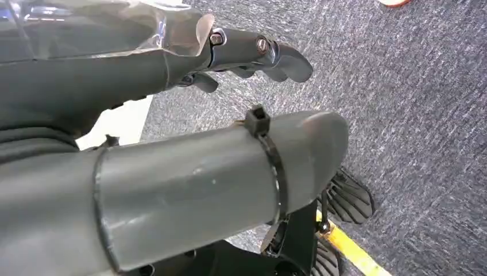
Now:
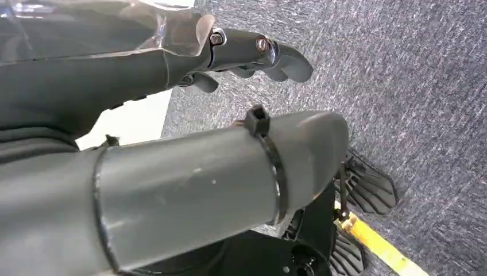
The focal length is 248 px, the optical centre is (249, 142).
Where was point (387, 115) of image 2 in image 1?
[368, 129]
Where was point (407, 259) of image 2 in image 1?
[380, 267]
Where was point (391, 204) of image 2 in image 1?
[368, 214]
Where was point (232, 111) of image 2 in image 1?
[217, 113]
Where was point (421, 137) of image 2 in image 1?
[399, 152]
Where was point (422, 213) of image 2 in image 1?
[396, 223]
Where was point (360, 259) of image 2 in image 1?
[336, 266]
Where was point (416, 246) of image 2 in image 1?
[388, 255]
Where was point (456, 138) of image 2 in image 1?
[430, 155]
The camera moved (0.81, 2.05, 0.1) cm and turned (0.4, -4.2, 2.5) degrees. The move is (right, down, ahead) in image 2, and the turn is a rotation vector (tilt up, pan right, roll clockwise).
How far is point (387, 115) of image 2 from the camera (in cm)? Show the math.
Same point in image 1: (368, 129)
Lens distortion: small
Without the rotation = (368, 129) rotated by (-0.4, 4.2, -2.5) degrees = (390, 124)
Disparity in y = 124 - 115 = 9 px, too small to triangulate
Depth by eye ≈ 56.2 cm
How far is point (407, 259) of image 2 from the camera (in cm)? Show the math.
Same point in image 1: (380, 267)
Lens distortion: small
Without the rotation = (380, 267) rotated by (-0.4, 4.2, -2.5) degrees = (411, 268)
Disparity in y = 268 - 259 = 9 px, too small to triangulate
Depth by eye ≈ 55.2 cm
